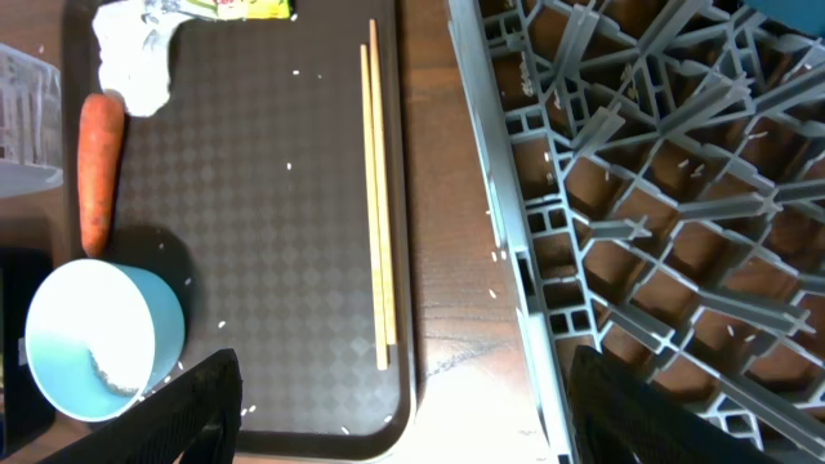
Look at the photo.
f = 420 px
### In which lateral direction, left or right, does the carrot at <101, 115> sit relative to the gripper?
Left

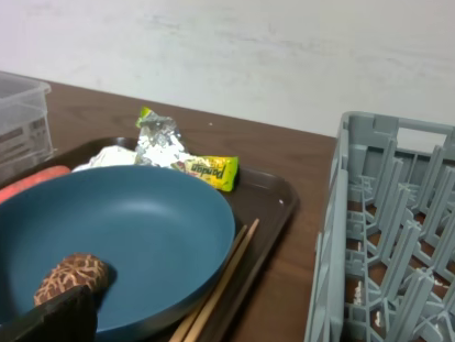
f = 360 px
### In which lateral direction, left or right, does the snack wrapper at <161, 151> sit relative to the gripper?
Left

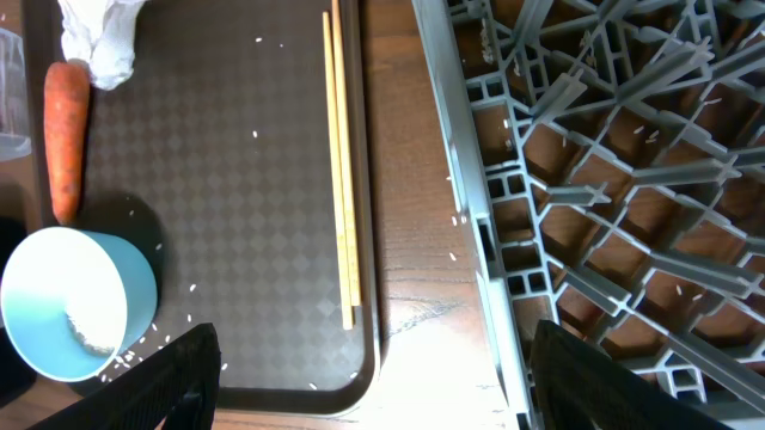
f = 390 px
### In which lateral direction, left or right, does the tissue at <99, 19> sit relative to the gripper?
Left

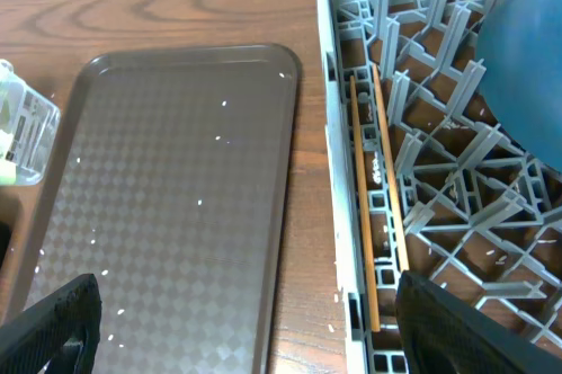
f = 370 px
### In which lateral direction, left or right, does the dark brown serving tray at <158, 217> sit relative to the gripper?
Left

